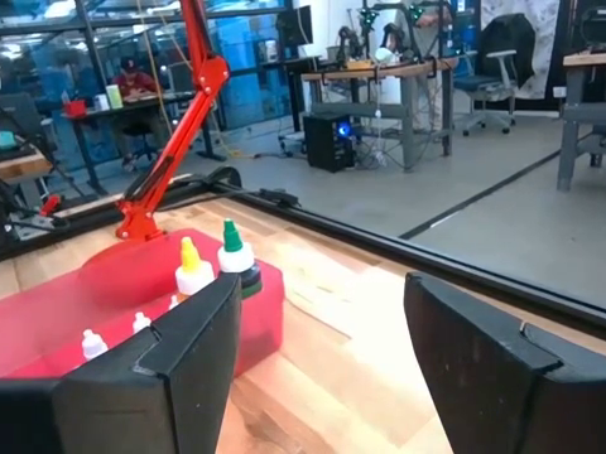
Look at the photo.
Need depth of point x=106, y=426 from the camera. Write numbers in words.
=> Four centimetres.
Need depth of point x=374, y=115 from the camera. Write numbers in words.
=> Three hundred twenty-seven centimetres.
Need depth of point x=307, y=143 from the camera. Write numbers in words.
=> Three hundred seventy-one centimetres.
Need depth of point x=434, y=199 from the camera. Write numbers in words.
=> Two hundred seventy-three centimetres.
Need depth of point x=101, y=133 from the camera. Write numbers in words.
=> Three hundred fifty-eight centimetres.
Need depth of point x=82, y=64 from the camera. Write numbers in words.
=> Three hundred fifty-one centimetres.
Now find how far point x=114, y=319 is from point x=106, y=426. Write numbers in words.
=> Forty-three centimetres.
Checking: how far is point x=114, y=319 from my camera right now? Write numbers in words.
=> Forty-three centimetres.
